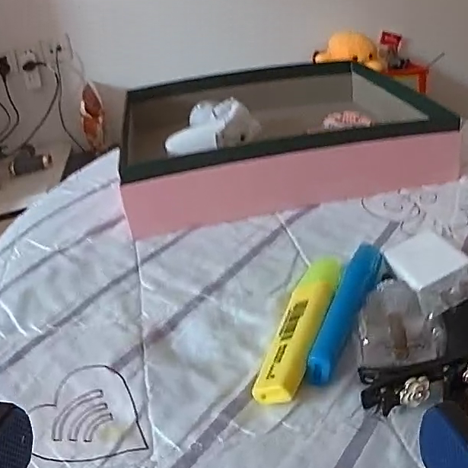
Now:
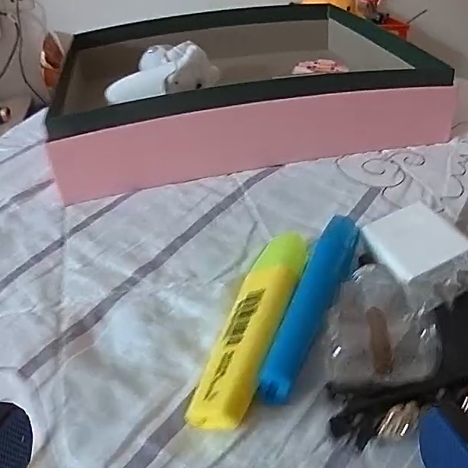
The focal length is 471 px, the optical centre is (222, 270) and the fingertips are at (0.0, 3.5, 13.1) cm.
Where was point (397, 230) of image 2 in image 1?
[411, 253]
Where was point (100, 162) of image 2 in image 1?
[163, 203]
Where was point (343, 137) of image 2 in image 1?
[367, 179]
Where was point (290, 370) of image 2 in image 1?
[330, 356]
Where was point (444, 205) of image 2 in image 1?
[452, 233]
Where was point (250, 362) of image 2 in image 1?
[300, 351]
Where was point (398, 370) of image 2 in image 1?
[413, 355]
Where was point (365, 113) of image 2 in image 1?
[385, 158]
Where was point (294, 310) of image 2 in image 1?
[332, 313]
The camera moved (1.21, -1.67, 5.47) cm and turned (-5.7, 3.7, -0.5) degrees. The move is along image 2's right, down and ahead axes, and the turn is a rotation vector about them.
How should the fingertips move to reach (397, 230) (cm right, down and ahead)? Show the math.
Match in image 1: (411, 253)
Lens distortion: large, but it has little effect on this depth
Without the rotation = (411, 253) rotated by (5.7, -3.7, 0.5) degrees = (378, 208)
Disparity in y = 208 - 230 = -22 px
Pixels from centre = 208 - 270 = -62 px
Depth = (focal length · move down - pixels from centre · move ahead) / disparity = (471 · (-1.67) - (-62) · 5.47) / (-22) = (-786.57 - (-339.14)) / (-22) = -447.43 / (-22) = 20.3 cm
Right of the camera ≈ 8.0 cm
Down from the camera ≈ -1.8 cm
From the fingertips = (right, down, depth) - fingertips = (8.0, -1.8, 20.3) - (0.0, 3.5, 13.1) = (8.0, -5.3, 7.2) cm
Would the fingertips close on that exact spot? no
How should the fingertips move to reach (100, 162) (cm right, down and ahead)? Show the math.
Match in image 1: (163, 203)
Lens distortion: too large to triangulate
Estimated depth ≈ 27.5 cm
Right of the camera ≈ -7.4 cm
Down from the camera ≈ -6.6 cm
From the fingertips = (right, down, depth) - fingertips = (-7.4, -6.6, 27.5) - (0.0, 3.5, 13.1) = (-7.4, -10.1, 14.4) cm
Would the fingertips close on that exact spot? no
